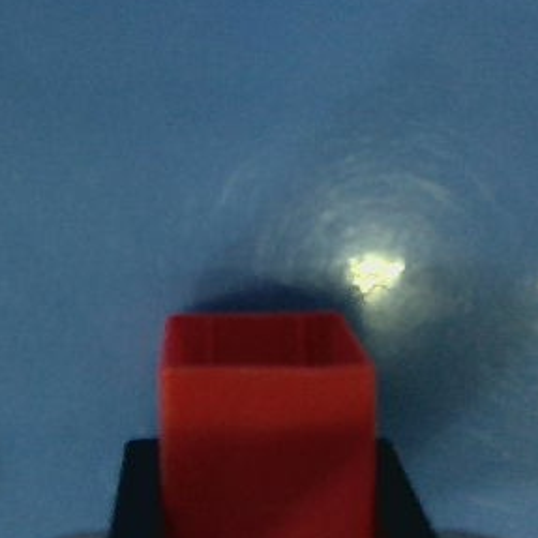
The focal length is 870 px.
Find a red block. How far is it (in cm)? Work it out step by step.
Position in the image: (267, 394)
Edge pixels: (161, 466), (373, 463)
Apparent span = √((373 − 161)² + (466 − 463)²) = 212 px
Actual span ≈ 3.2 cm
Depth = focal length × actual span / apparent span = 870 × 3.2 / 212 = 13.1 cm
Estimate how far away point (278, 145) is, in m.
0.158
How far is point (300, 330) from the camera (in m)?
0.149
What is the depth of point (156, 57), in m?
0.153
